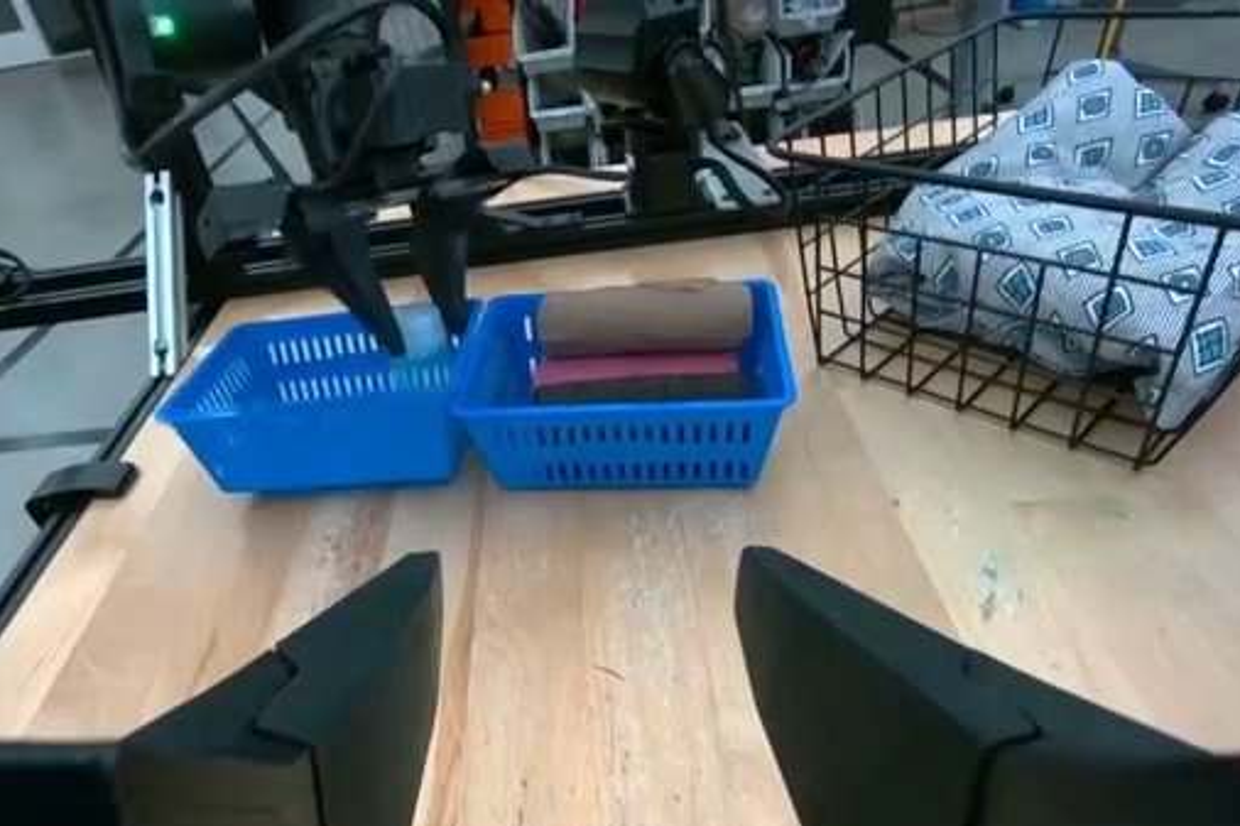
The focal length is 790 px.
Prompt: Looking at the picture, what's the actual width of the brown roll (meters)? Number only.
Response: 0.033

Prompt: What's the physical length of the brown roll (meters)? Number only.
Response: 0.106

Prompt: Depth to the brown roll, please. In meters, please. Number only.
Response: 0.390

